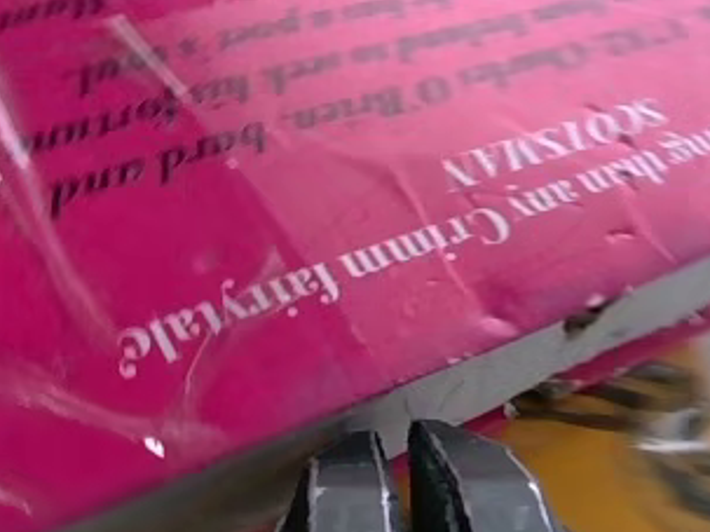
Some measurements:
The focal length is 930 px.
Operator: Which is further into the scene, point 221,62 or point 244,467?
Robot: Point 221,62.
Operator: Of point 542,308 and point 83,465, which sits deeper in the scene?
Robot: Point 542,308.
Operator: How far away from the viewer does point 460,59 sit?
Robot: About 12.0 centimeters.
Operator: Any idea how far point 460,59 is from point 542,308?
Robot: About 3.5 centimeters.
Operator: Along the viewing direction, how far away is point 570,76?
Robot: About 12.3 centimeters.
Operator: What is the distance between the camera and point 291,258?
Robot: About 9.7 centimeters.
